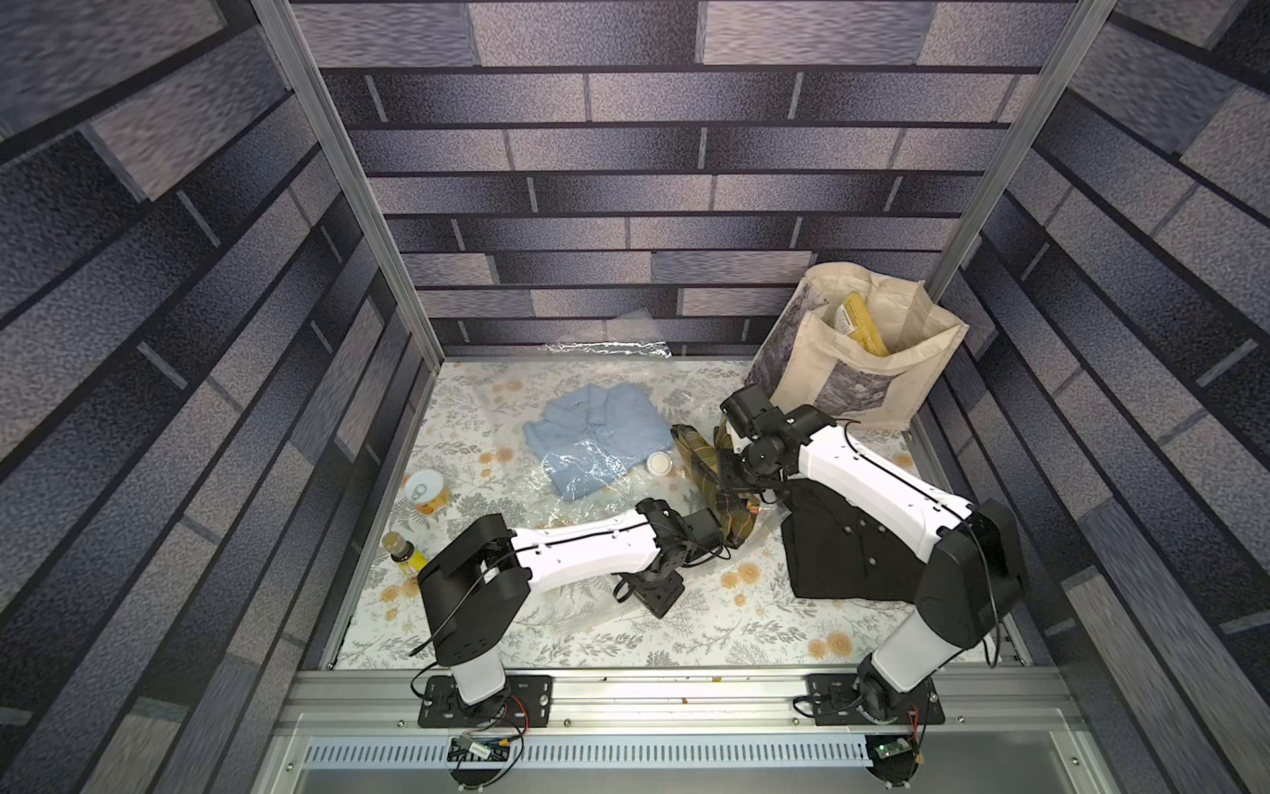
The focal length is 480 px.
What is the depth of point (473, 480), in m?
1.01
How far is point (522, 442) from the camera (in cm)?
106.7
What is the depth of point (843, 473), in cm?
54.6
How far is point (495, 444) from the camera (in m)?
1.06
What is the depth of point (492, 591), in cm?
44.1
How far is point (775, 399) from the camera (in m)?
1.03
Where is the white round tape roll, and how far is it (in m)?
(423, 487), 0.934 m
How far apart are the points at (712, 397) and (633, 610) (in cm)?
52.5
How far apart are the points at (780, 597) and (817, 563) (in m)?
0.09
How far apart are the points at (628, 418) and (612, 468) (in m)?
0.14
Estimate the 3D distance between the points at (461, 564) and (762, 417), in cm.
42.6
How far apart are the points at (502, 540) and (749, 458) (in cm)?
38.6
